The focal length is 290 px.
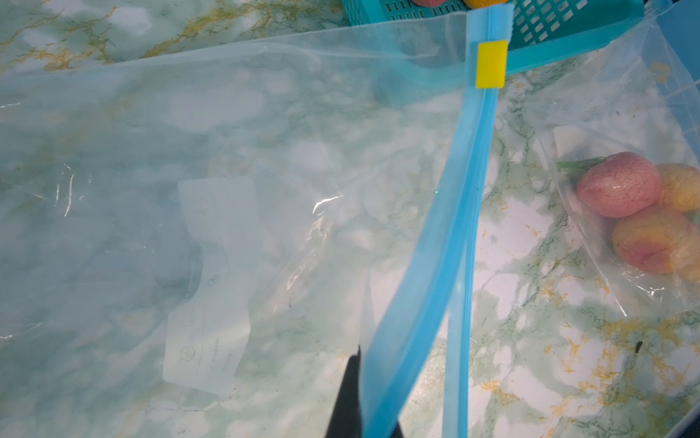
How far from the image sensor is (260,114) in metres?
0.272

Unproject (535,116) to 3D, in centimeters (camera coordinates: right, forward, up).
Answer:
(22.0, 33.2, 11.5)

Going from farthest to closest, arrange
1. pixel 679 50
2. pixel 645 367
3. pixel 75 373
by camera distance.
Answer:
pixel 679 50 > pixel 645 367 > pixel 75 373

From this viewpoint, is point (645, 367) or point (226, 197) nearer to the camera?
point (226, 197)

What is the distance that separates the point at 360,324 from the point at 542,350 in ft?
0.619

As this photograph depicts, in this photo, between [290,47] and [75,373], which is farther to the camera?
[290,47]

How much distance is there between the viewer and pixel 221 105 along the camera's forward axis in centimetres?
26.6

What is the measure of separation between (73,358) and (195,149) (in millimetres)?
169

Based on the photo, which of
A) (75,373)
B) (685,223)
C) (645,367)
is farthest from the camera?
(645,367)

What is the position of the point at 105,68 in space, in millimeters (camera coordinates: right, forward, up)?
(-214, 253, 123)

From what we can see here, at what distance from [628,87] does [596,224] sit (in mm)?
204

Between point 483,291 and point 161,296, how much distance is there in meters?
0.287

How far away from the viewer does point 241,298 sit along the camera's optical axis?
244 mm

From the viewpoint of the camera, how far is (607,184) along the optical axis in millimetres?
286

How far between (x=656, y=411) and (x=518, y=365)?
170 mm

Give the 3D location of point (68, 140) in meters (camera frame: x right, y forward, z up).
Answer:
(-0.230, 0.239, 0.060)

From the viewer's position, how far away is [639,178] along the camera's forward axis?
10.81 inches

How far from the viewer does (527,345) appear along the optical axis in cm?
28.5

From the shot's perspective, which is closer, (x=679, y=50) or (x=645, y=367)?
(x=645, y=367)

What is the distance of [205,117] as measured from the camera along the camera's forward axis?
26.2 centimetres

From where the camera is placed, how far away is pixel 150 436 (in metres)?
0.219

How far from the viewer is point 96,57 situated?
0.253 meters

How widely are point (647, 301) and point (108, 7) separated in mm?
624
